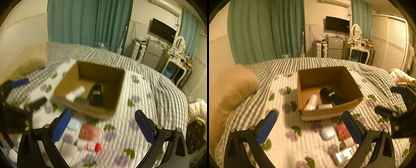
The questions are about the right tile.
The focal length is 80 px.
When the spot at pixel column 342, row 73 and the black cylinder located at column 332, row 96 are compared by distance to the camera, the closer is the black cylinder located at column 332, row 96.
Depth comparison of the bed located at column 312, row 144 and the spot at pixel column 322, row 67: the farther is the spot at pixel column 322, row 67.
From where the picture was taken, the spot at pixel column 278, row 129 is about 22.1 cm away.
